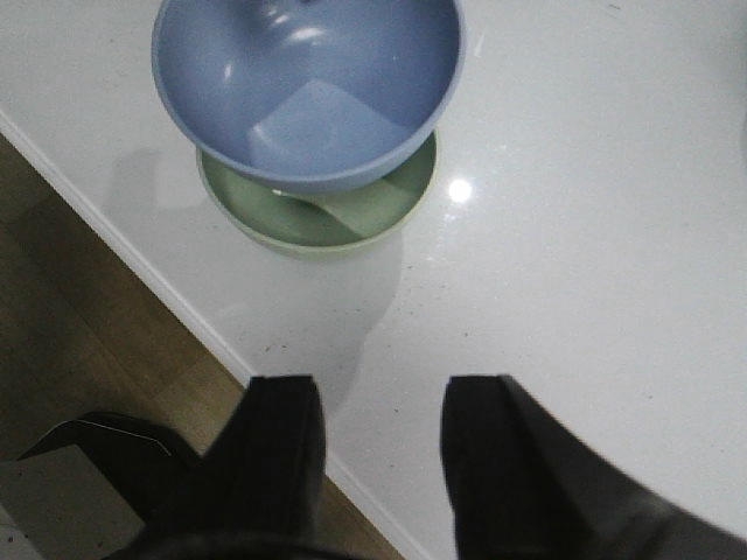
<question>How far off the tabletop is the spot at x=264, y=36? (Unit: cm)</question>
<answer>approx. 7.7 cm</answer>
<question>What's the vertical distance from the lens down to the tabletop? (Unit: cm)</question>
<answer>approx. 32.6 cm</answer>
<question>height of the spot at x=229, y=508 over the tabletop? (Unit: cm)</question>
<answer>approx. 23.8 cm</answer>
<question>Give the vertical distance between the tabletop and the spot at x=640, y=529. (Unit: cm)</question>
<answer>approx. 25.0 cm</answer>
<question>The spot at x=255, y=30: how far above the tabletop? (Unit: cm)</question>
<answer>approx. 8.2 cm</answer>
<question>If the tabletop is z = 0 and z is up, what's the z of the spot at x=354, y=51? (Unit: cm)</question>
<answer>approx. 7.0 cm</answer>
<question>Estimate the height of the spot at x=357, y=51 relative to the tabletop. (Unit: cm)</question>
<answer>approx. 7.0 cm</answer>
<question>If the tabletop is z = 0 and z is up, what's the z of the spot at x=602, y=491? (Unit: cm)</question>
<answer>approx. 24.4 cm</answer>
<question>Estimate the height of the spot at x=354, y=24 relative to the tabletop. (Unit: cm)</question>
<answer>approx. 8.1 cm</answer>
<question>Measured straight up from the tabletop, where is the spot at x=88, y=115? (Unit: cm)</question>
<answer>approx. 0.0 cm</answer>
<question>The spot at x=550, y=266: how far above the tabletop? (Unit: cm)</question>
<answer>approx. 0.0 cm</answer>
